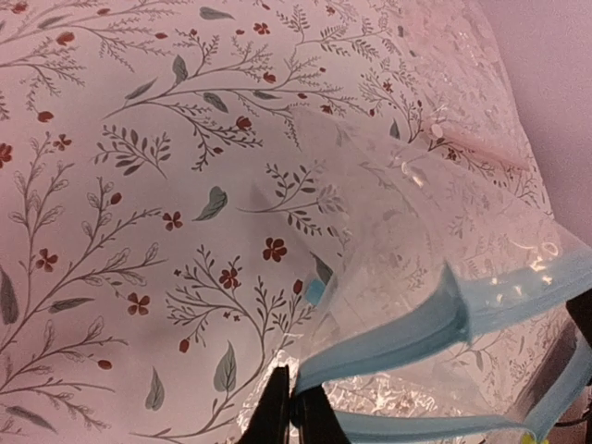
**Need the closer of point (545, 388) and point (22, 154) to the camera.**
point (22, 154)

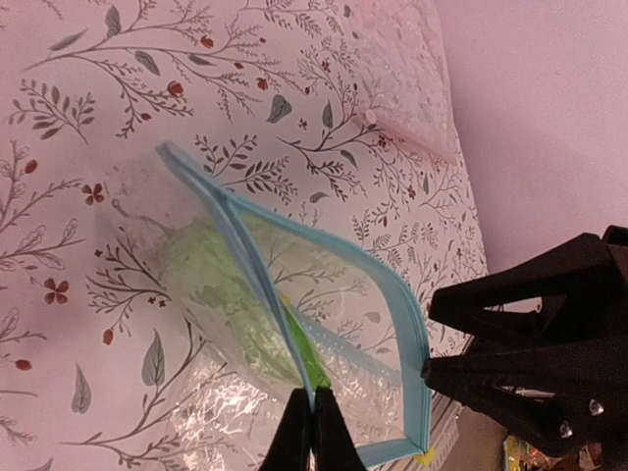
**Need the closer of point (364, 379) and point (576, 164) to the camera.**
point (364, 379)

